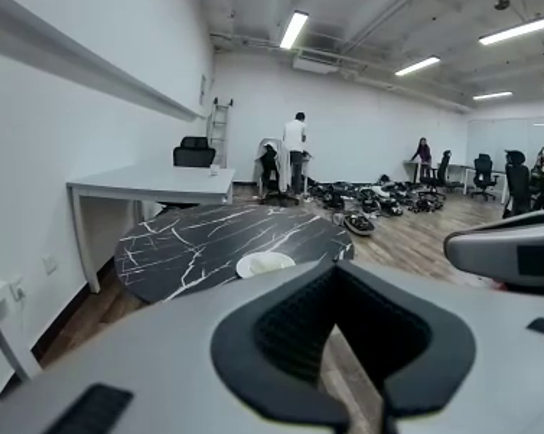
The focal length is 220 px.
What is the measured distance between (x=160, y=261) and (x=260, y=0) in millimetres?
3732

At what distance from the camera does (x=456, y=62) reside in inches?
120.03

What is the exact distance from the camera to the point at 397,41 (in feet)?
9.666

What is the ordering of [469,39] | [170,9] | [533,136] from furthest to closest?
[533,136]
[469,39]
[170,9]

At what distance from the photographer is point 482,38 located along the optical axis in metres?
1.381

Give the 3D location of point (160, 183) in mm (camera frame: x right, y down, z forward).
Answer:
(-701, -178, 1366)

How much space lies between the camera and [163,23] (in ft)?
5.040

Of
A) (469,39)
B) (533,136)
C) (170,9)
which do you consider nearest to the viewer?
(170,9)

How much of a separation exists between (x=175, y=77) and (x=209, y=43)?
198.9cm

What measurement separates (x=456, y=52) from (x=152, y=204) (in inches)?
246.03

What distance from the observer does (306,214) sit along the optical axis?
1.060 meters

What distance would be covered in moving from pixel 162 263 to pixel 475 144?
22.342 ft

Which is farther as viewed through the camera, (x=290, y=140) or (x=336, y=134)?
(x=336, y=134)

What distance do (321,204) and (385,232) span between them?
1381mm

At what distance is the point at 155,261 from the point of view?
2.013 feet

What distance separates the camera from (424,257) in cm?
187.1

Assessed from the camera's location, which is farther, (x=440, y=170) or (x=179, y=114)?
(x=440, y=170)

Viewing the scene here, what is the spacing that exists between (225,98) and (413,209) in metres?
4.388

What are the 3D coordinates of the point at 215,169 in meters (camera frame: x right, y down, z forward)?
(-0.440, -0.350, 1.686)

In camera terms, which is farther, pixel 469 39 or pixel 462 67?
pixel 462 67

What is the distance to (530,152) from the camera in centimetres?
268.0

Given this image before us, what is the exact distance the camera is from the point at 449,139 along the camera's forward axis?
4833 mm

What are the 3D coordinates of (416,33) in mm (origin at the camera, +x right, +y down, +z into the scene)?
(2614, -3418, 2514)
